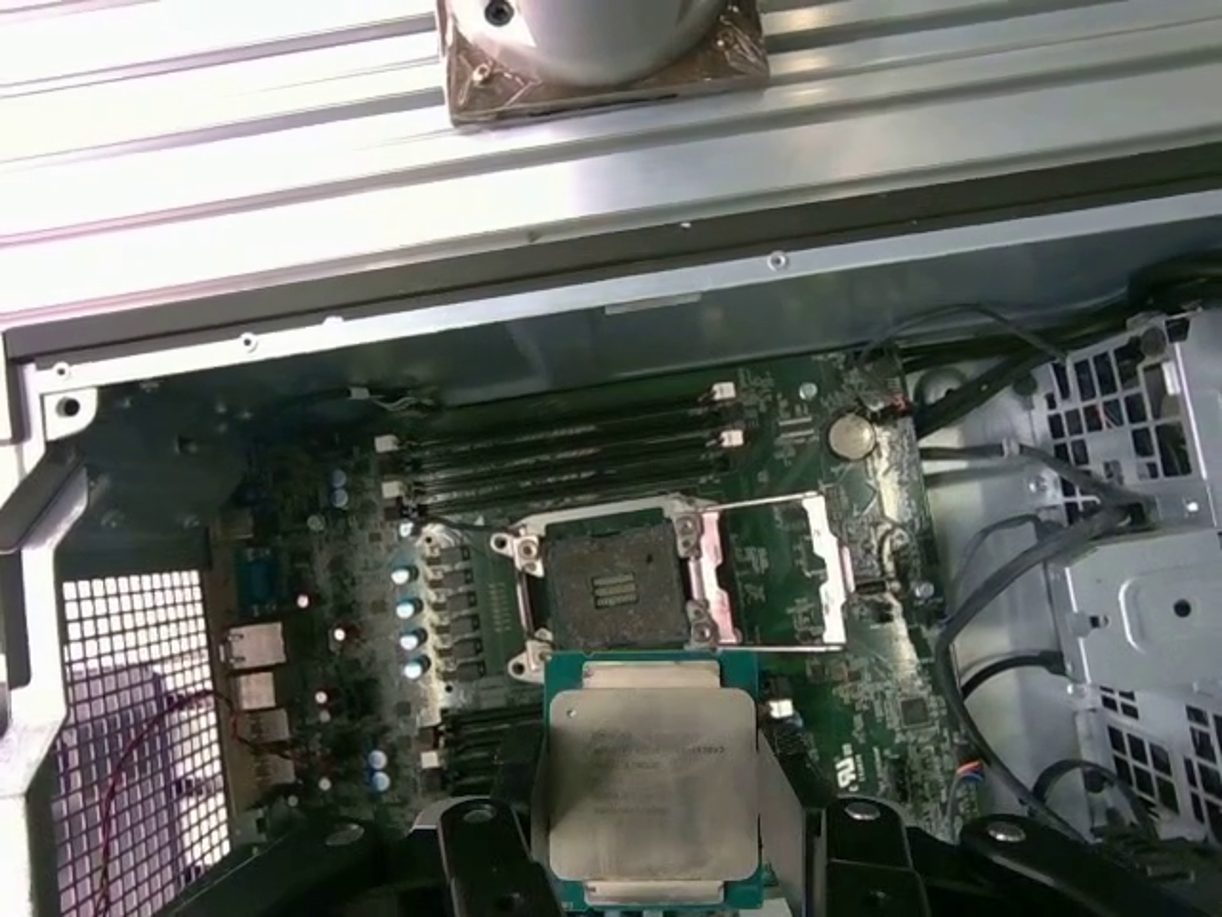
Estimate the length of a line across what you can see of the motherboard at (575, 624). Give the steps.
Physical size ≈ 30.4 cm
Edge pixels: (225, 660), (940, 588)
Size in the image = sqrt((940 - 225)^2 + (660 - 588)^2) = 719 px
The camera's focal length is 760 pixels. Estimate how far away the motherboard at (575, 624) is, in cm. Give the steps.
Distance from the camera = focal length * physical size / size in the image = 760 * 30.4 / 719 = 32.1 cm
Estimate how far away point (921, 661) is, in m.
0.330
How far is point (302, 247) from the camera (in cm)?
37.1
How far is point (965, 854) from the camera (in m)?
0.108
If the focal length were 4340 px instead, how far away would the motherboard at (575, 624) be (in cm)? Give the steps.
Distance from the camera = focal length * physical size / size in the image = 4340 * 30.4 / 719 = 183.5 cm
